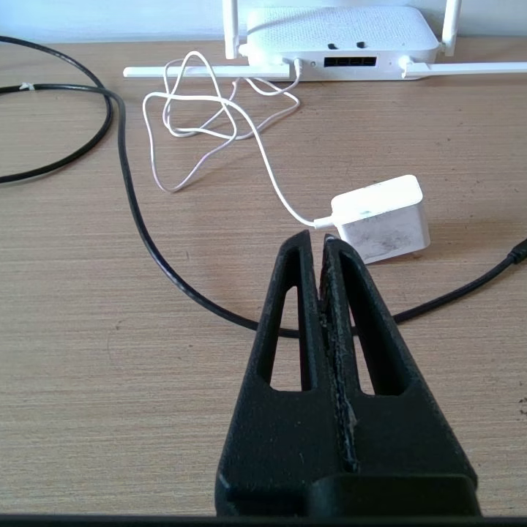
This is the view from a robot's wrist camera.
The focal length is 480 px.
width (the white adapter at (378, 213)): 0.056 m
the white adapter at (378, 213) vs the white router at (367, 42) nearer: the white adapter
